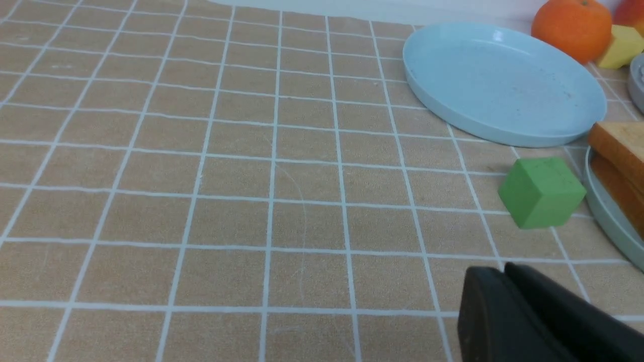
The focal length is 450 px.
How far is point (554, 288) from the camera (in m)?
0.103
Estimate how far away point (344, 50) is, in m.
0.439
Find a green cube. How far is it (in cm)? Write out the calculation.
Pixel: (541, 193)
Endpoints: (515, 161), (564, 223)
Apparent size = √((564 − 515)² + (223 − 161)²) = 79 px
True size ≈ 5.5 cm
Distance from the camera = focal length × true size / apparent size = 450 × 5.5 / 79 = 31.3 cm
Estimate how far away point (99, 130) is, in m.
0.313
